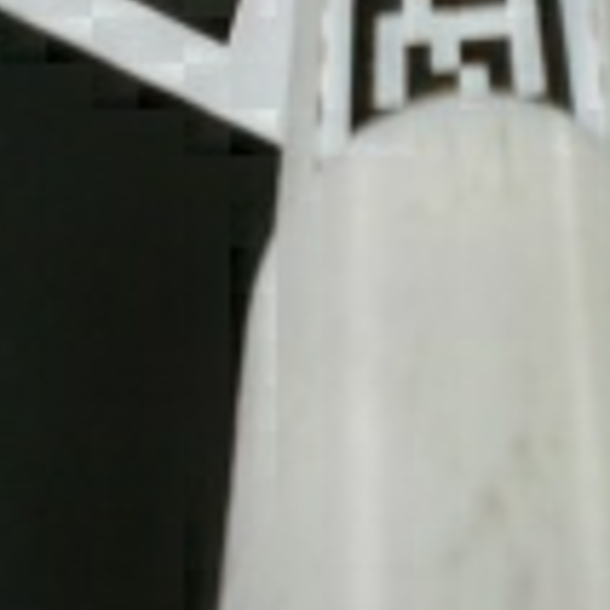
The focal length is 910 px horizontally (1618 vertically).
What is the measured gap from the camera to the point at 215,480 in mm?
180

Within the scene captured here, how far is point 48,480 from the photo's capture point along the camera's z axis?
0.180 m

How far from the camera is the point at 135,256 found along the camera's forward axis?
0.633 feet

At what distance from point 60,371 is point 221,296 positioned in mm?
32

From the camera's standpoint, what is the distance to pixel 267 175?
199 mm

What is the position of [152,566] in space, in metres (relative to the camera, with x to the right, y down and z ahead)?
(-0.028, 0.027, 0.175)

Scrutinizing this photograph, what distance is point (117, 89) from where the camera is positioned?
205mm

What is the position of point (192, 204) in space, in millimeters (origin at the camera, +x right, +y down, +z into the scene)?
(-24, -12, 197)

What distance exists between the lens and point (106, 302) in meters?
0.190

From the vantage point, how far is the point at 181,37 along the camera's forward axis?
209 millimetres

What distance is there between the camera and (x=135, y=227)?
0.639ft

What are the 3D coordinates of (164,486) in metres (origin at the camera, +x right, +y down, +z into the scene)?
(-0.026, 0.019, 0.179)

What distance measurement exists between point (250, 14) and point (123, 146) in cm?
3.4

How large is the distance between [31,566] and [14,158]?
51 mm

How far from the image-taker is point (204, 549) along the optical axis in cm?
17.6
